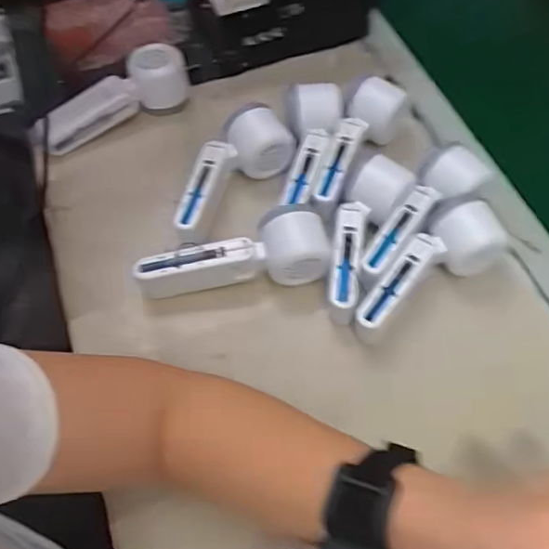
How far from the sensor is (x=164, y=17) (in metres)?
0.599

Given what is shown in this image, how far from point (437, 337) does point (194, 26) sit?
1.326 ft

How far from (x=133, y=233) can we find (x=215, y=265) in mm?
112

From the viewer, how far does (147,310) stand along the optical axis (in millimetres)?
475

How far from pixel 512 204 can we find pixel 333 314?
196mm

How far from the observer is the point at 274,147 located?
523 millimetres

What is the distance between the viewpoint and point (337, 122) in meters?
0.535

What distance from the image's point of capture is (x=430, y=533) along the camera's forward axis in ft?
0.846

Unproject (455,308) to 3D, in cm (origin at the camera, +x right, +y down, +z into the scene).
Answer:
(16.0, 3.0, 47.2)

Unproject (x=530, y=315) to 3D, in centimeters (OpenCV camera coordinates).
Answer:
(22.1, 3.5, 45.8)

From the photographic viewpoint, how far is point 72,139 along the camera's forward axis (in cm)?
55.6

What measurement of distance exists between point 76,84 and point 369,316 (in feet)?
1.305

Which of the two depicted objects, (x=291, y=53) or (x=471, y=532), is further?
(x=291, y=53)

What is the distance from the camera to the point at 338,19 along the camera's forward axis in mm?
602

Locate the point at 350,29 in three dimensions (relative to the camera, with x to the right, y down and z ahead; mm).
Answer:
(87, -281, 619)

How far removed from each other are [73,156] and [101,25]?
16.5 cm

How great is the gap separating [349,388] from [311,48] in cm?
39.9

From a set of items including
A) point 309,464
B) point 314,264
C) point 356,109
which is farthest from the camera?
point 356,109

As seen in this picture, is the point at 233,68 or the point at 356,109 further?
the point at 233,68

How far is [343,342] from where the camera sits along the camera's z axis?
46.5 centimetres

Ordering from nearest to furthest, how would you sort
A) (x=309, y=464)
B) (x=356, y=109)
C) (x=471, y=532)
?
(x=471, y=532) < (x=309, y=464) < (x=356, y=109)

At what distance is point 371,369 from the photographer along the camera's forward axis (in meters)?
0.458
